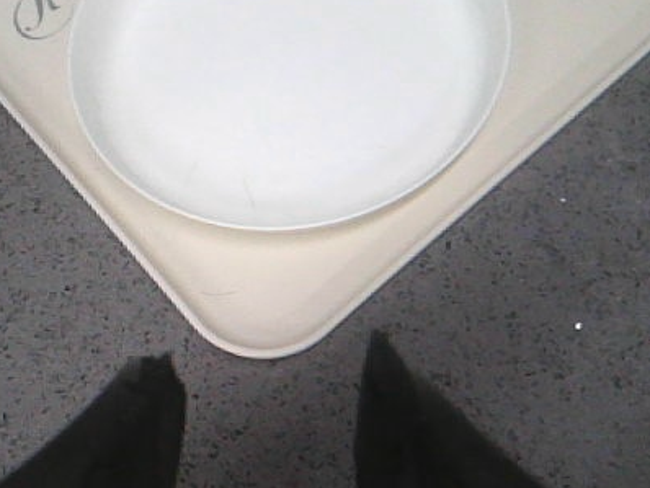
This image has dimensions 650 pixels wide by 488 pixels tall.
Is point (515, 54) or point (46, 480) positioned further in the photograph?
point (515, 54)

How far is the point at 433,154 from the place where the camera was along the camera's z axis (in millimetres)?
321

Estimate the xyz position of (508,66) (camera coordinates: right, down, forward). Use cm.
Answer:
(7.3, -7.1, 32.5)

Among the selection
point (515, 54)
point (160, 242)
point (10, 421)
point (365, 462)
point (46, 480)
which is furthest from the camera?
point (515, 54)

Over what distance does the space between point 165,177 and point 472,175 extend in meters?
0.125

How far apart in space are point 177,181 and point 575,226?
0.517 feet

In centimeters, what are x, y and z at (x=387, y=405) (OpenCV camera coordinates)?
(0.8, 2.2, 10.8)

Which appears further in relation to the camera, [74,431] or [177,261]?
[177,261]

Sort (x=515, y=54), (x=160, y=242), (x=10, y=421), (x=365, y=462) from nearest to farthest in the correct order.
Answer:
(x=365, y=462) → (x=10, y=421) → (x=160, y=242) → (x=515, y=54)

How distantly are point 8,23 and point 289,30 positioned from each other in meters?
0.136

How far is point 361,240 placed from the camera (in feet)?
1.031

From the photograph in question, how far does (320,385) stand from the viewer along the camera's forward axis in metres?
0.293

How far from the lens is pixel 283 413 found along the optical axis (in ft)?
0.949

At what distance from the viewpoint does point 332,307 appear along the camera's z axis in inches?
11.94

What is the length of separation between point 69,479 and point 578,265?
255 mm

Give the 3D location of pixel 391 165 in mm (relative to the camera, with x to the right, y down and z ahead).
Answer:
(27, -32, 325)

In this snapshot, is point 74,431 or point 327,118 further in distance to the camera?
point 327,118

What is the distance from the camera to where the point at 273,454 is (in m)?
0.284

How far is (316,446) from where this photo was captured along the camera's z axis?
0.284 m

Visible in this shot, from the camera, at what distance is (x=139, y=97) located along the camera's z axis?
34.7 centimetres

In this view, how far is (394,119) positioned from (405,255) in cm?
6.3

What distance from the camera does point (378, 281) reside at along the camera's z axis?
302 mm

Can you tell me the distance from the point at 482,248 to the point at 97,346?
152mm
